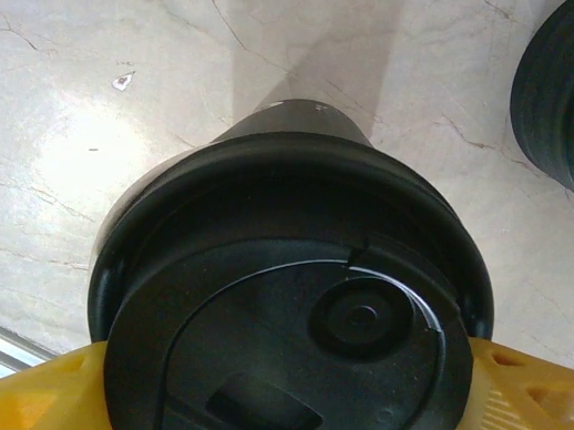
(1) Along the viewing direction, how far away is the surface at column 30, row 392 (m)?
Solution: 0.071m
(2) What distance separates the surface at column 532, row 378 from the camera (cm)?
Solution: 7.4cm
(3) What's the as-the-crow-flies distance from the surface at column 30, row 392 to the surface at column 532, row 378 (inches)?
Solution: 3.3in
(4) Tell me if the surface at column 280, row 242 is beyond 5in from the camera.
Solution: No
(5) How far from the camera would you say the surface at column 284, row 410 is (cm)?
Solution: 9.0cm
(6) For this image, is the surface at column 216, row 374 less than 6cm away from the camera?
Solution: No
